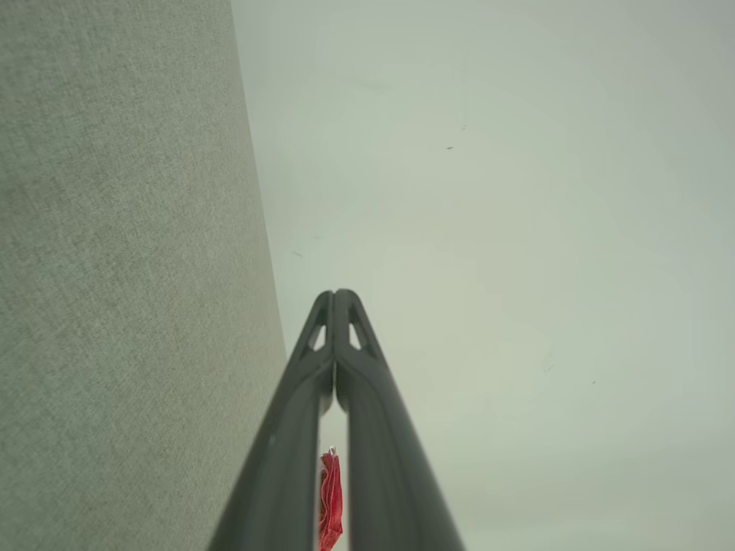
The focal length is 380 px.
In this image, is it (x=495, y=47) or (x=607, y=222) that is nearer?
(x=495, y=47)

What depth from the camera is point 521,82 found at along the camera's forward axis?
463mm

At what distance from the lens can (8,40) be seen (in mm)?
126

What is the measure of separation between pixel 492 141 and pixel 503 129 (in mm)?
17

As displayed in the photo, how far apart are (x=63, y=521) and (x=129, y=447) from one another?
4.7 centimetres

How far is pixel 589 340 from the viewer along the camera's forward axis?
0.600 metres

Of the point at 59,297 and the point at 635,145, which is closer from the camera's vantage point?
the point at 59,297

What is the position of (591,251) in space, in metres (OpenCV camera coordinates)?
(0.307, -0.033, 0.541)

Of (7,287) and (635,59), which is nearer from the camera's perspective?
(7,287)

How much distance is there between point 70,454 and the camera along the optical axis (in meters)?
0.151

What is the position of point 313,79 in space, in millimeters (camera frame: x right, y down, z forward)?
(-66, -240, 458)

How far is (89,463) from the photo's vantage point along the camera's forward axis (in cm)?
16.2

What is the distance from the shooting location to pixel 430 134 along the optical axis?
47.9 centimetres

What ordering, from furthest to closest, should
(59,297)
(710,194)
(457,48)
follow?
(710,194) → (457,48) → (59,297)

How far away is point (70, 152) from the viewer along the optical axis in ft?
0.514

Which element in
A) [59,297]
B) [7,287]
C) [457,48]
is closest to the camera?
[7,287]

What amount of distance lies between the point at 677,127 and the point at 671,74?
0.063 metres

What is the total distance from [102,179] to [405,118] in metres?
0.375

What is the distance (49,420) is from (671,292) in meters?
0.721

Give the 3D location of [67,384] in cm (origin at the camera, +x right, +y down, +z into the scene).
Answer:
(-13.6, 4.9, 15.1)

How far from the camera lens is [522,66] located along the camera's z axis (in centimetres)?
45.7

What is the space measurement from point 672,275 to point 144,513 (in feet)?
2.250

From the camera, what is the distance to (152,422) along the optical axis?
0.684ft
